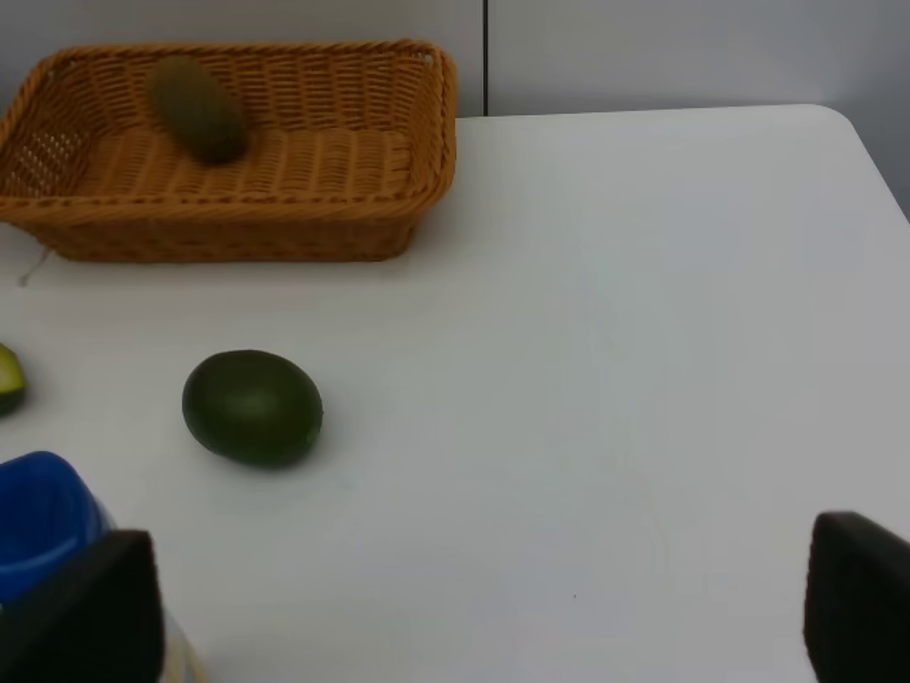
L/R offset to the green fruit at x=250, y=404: Left 9.6 cm
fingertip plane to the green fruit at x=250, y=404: 28.6 cm
